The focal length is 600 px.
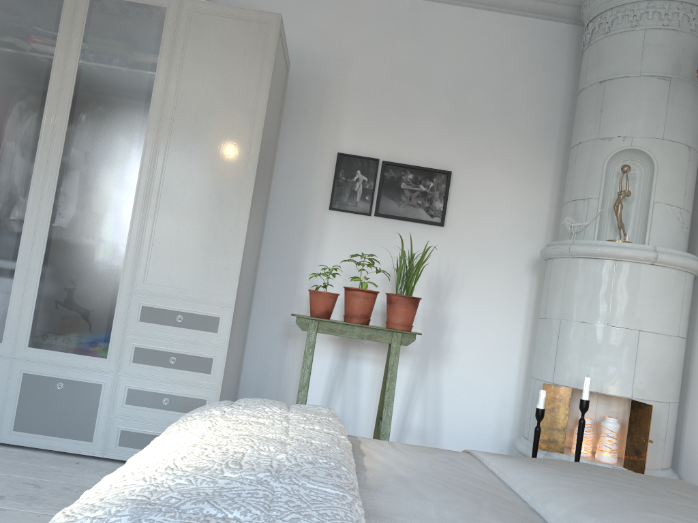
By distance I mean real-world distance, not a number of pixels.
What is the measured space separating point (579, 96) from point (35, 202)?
279 centimetres

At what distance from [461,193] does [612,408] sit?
1.44 metres

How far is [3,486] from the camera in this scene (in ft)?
7.40

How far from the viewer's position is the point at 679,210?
2.92m

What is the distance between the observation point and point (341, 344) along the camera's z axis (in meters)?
3.53

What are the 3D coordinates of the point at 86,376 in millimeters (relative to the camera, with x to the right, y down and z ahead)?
(-1195, 475, 2749)

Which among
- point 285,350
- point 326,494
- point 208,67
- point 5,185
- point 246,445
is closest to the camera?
point 326,494

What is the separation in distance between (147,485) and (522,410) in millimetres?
3102

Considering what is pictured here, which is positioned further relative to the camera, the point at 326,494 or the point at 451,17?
the point at 451,17

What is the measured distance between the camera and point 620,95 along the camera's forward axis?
2.99 meters

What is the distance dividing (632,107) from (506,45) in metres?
1.00

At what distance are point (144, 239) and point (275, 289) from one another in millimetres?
943

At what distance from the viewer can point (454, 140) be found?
3611 millimetres

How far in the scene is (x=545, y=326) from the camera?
3.10 metres

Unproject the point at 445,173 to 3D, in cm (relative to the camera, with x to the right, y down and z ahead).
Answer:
(57, -59, 357)

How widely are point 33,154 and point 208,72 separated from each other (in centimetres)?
363

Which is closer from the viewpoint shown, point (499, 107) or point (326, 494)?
point (326, 494)

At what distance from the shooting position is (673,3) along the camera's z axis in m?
2.94

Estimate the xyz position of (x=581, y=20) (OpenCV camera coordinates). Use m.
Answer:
(1.40, -1.52, 3.64)

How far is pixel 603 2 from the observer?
314 cm

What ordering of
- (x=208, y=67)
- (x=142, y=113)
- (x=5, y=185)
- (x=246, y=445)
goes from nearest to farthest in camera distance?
1. (x=246, y=445)
2. (x=208, y=67)
3. (x=5, y=185)
4. (x=142, y=113)

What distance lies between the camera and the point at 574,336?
292 cm

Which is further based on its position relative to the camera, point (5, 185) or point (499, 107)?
point (5, 185)
